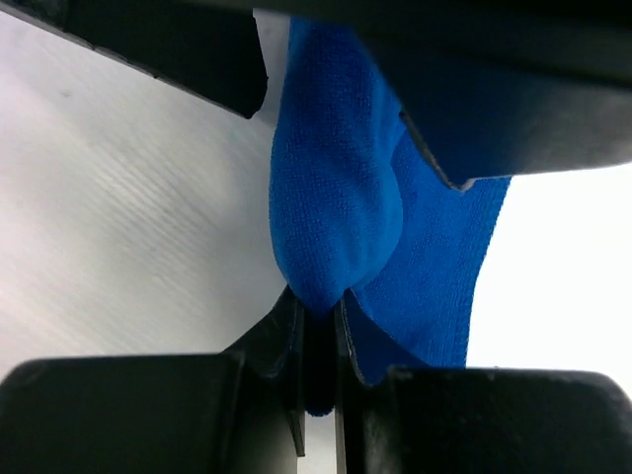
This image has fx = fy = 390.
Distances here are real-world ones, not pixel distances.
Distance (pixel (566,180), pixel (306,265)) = 132 mm
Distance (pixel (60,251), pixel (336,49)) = 126 mm
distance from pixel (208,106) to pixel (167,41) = 60 mm
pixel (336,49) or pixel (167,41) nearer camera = pixel (167,41)
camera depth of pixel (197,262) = 156 mm
